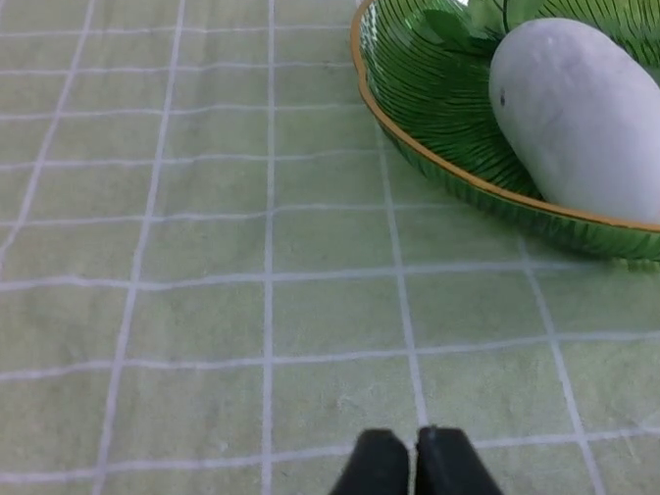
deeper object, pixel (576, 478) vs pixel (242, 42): pixel (242, 42)
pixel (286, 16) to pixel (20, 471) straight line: 303mm
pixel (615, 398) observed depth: 279mm
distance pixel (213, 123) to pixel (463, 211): 127mm
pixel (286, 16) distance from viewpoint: 490mm
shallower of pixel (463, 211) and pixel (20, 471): pixel (20, 471)
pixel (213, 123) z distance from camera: 408mm
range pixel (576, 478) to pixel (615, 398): 36mm
